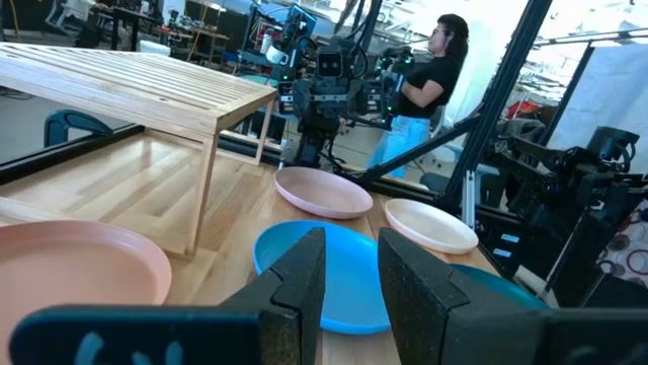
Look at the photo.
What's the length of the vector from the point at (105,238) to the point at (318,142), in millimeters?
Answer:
about 477 millimeters
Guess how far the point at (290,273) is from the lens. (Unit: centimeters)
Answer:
about 7.1 centimeters
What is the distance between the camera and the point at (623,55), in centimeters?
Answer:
about 223.4 centimeters
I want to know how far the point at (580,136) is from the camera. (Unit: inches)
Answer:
about 92.0 inches
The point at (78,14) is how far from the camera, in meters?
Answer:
about 4.125 meters
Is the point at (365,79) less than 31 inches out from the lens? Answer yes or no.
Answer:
yes
